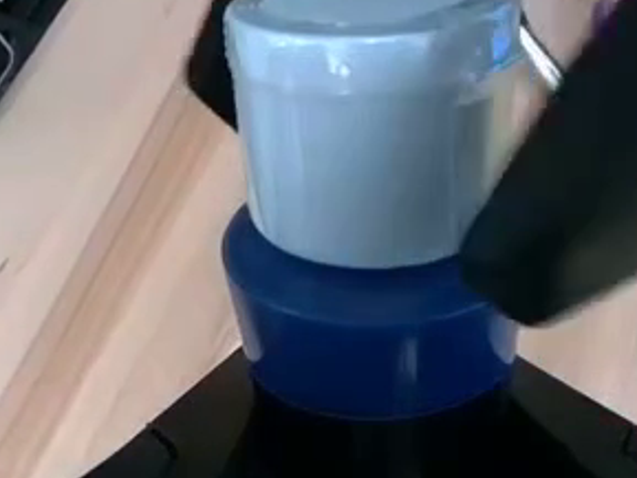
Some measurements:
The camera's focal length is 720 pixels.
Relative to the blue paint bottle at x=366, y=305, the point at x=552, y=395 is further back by 2.3 cm.
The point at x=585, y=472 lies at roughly 7.0 cm from the camera.
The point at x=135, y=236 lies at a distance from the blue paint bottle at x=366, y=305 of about 24.0 cm.
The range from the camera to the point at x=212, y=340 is 27.8 cm.
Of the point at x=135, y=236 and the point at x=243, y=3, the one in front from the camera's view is the point at x=243, y=3.
